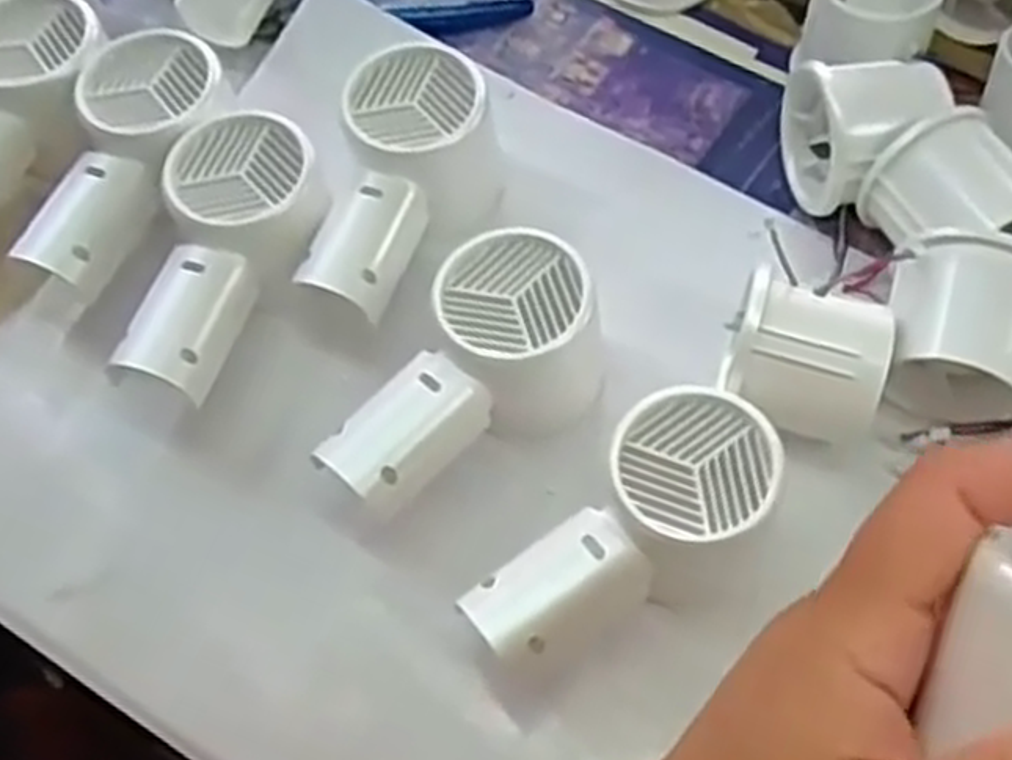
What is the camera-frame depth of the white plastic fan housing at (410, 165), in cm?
46.0
